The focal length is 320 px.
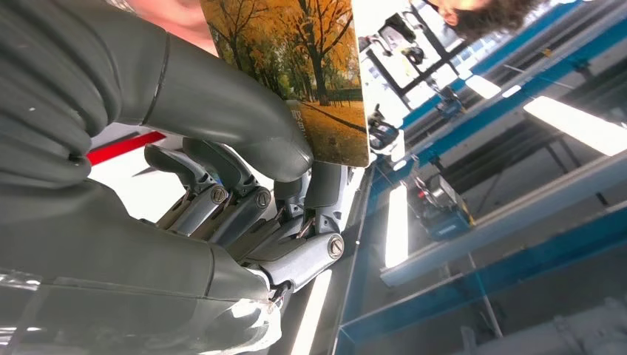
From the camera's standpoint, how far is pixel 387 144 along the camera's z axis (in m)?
2.098
